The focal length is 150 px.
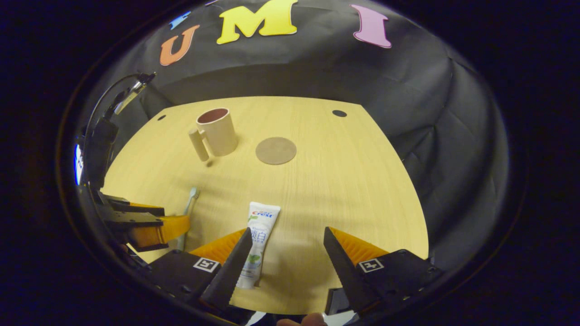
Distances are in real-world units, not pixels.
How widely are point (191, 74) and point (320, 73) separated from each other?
0.598 m

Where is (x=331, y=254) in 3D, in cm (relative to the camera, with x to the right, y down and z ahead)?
(3.9, 9.5, 11.4)

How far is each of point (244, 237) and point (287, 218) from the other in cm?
12.0

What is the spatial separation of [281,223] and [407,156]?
852 mm

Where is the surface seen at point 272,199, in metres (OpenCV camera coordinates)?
(-0.033, 0.067, 0.258)

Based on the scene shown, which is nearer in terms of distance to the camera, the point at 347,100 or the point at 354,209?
the point at 354,209

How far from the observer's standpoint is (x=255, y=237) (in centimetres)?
17.8

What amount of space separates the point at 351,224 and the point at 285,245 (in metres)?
0.120

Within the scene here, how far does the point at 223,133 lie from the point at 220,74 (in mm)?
470

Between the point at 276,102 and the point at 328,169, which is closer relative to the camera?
the point at 328,169

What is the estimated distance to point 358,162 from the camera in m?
0.325

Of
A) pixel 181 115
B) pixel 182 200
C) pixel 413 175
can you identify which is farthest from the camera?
pixel 413 175

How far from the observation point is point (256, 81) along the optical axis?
0.530m

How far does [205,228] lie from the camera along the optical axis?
0.674ft

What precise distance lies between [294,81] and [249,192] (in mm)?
545

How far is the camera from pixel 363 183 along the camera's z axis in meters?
0.282

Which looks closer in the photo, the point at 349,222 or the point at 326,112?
the point at 349,222

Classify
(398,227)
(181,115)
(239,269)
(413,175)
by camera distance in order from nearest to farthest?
1. (239,269)
2. (398,227)
3. (181,115)
4. (413,175)

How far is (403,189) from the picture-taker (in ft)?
0.866

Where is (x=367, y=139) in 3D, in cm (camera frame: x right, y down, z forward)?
(23.1, -9.6, 39.3)

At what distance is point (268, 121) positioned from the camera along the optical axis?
1.452 feet

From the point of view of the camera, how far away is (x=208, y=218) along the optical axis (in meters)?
0.219

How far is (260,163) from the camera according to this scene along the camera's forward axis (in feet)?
1.050
